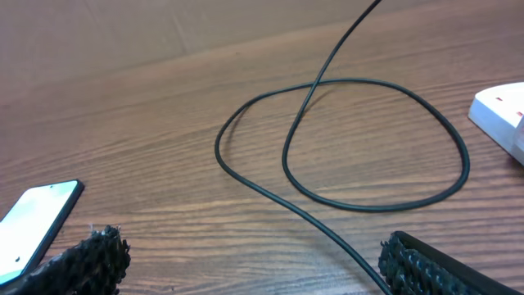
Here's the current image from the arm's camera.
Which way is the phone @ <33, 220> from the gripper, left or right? Going by the photo, left.
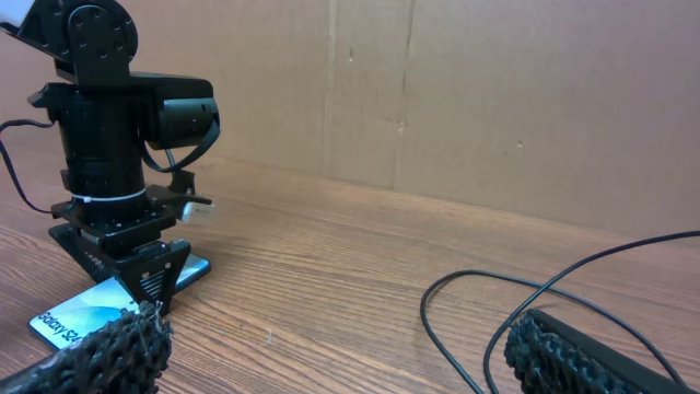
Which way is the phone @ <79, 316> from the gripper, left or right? Going by the photo, left.
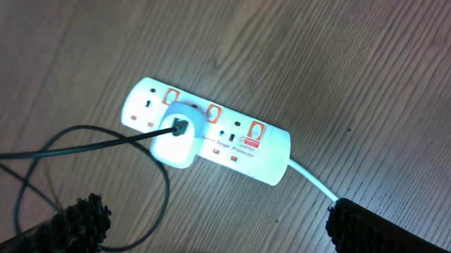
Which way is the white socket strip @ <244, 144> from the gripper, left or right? Going by the photo, right.
